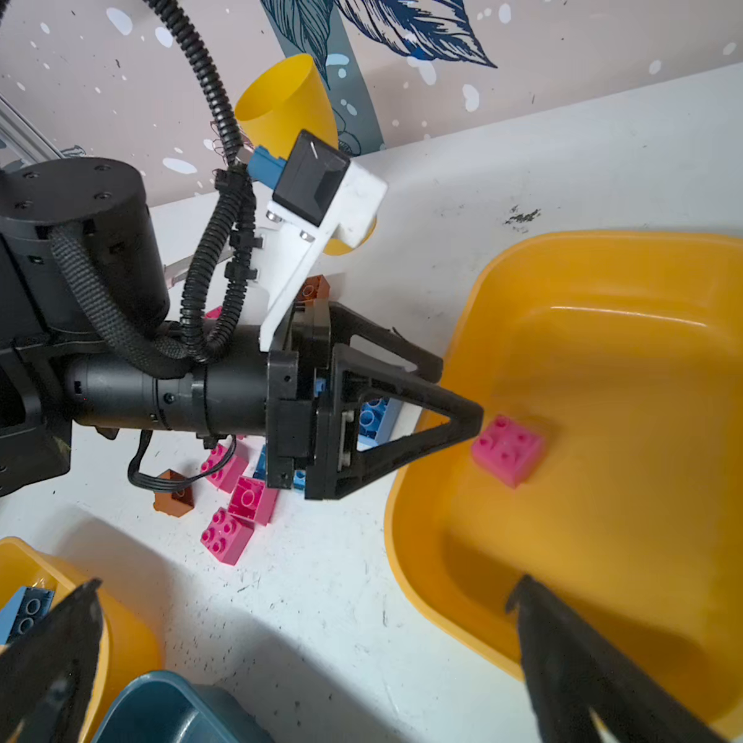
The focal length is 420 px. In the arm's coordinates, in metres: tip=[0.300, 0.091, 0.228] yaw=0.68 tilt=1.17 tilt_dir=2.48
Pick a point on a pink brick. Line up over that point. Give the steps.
Pink brick: pixel (508, 450)
Where the gripper would land: (475, 659)
Gap right in the image ≈ 0.050 m
Gap up in the image ≈ 0.098 m
Image right, in the arm's axes = (cos(yaw), sin(yaw)) = (cos(0.68), sin(0.68)) = (0.778, 0.629)
Image up, in the arm's axes = (-sin(yaw), cos(yaw)) = (-0.629, 0.778)
Move = gap right × image right + gap up × image up = 0.050 × (0.778, 0.629) + 0.098 × (-0.629, 0.778) = (-0.023, 0.108) m
Goal = tip + move = (0.300, 0.091) + (-0.023, 0.108) = (0.277, 0.199) m
Length of the move = √((-0.023)² + 0.108²) = 0.110 m
Lined up already (within 0.02 m)? 0.110 ≥ 0.02, so no
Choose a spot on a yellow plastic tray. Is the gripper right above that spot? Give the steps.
Yellow plastic tray: pixel (636, 342)
Where the gripper would land: (475, 659)
Gap right in the image ≈ 0.147 m
Gap up in the image ≈ 0.163 m
Image right, in the arm's axes = (cos(yaw), sin(yaw)) = (cos(0.68), sin(0.68)) = (0.778, 0.629)
Image up, in the arm's axes = (-sin(yaw), cos(yaw)) = (-0.629, 0.778)
Move = gap right × image right + gap up × image up = 0.147 × (0.778, 0.629) + 0.163 × (-0.629, 0.778) = (0.012, 0.219) m
Goal = tip + move = (0.300, 0.091) + (0.012, 0.219) = (0.312, 0.310) m
Length of the move = √(0.012² + 0.219²) = 0.219 m
Lined up (within 0.02 m)? 0.219 ≥ 0.02, so no
